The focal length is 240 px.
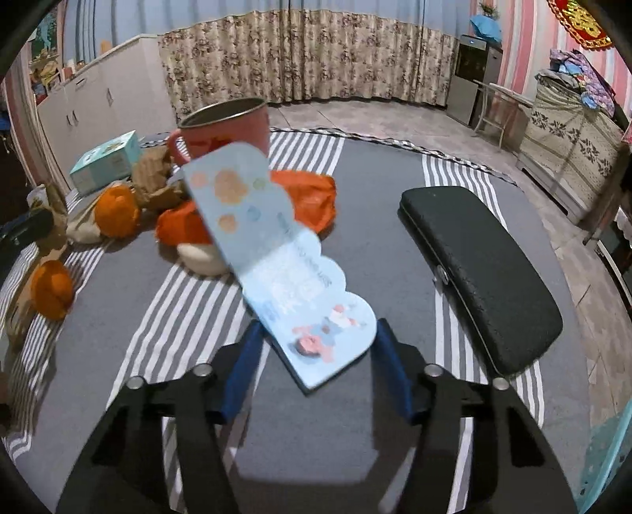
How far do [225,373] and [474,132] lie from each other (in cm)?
264.0

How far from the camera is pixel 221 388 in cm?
6.9

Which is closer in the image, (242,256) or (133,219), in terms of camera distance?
(242,256)

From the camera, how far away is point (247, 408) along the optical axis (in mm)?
97

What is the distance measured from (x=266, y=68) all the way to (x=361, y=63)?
89.0cm

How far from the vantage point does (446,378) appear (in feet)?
0.223

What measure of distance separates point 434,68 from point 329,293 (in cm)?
288.7

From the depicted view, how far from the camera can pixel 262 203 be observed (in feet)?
0.462

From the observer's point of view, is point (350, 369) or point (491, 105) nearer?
point (350, 369)

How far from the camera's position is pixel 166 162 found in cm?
16.1

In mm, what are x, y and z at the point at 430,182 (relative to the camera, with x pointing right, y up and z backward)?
(112, 75, -213)

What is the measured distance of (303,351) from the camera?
108 millimetres

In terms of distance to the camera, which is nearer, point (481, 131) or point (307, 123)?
point (307, 123)

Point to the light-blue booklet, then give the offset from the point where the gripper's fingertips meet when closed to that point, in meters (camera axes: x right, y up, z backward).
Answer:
[284,269], offset (-0.019, 0.031, -0.008)

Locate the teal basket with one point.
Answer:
(608, 455)

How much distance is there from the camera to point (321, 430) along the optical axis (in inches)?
3.61

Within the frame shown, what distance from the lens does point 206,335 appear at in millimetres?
121

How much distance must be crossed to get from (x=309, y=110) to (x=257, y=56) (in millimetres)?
695

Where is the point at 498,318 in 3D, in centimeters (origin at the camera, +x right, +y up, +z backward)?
(10.6, -3.4, -10.9)
